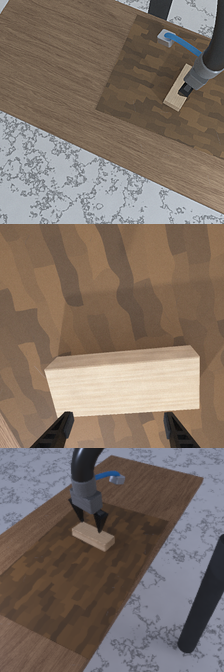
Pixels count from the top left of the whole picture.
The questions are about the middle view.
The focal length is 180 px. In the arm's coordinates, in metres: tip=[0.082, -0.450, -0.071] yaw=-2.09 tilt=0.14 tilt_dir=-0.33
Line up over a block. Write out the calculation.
Block: pixel (125, 381)
Where the gripper would land: (121, 396)
Gap right in the picture ≈ 0.005 m
Gap up in the picture ≈ 0.016 m
Picture right, in the arm's axes = (cos(yaw), sin(yaw)) = (cos(-2.09), sin(-2.09)) = (-0.496, -0.868)
Picture up, in the arm's axes = (-sin(yaw), cos(yaw)) = (0.868, -0.496)
Move = gap right × picture right + gap up × picture up = 0.005 × (-0.496, -0.868) + 0.016 × (0.868, -0.496) = (0.011, -0.012) m
Target = tip + move = (0.082, -0.450) + (0.011, -0.012) = (0.093, -0.462) m
Distance to move = √(0.011² + (-0.012)²) = 0.016 m
Lined up before the move (within 0.02 m)? 0.016 < 0.02, so yes
